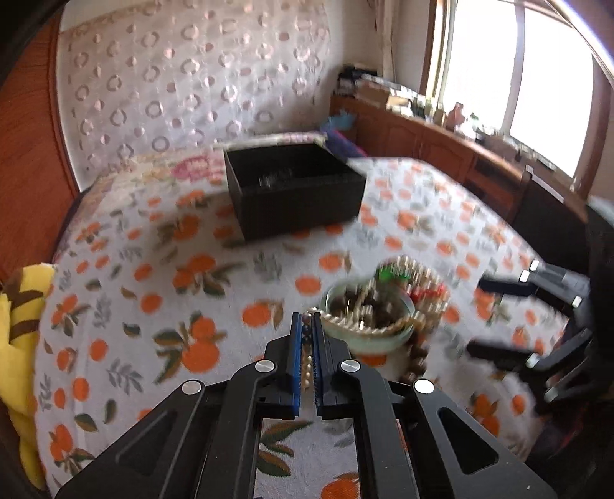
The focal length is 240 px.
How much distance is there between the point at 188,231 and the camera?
231mm

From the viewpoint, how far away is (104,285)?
170 millimetres

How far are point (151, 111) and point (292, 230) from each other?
6.545 feet

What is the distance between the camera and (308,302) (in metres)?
0.182

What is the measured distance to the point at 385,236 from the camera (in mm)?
247

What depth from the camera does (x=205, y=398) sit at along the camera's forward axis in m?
0.064

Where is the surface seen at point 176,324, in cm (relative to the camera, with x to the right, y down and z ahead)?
(-9.9, 4.8, 15.6)

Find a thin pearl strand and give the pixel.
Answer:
(306, 369)

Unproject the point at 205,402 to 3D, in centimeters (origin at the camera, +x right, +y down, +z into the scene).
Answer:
(-3.3, 4.7, 6.2)

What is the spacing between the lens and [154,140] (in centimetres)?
147.4

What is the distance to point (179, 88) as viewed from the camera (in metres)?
1.280

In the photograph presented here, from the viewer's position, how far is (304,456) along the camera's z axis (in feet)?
0.335

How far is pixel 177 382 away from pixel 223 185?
26.1 centimetres

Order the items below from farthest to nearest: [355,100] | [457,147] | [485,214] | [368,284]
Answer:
1. [355,100]
2. [457,147]
3. [485,214]
4. [368,284]

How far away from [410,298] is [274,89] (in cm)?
213.1

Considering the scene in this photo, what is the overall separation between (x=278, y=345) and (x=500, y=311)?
232 mm

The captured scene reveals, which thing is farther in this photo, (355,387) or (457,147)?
(457,147)

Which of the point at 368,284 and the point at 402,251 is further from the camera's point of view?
the point at 402,251
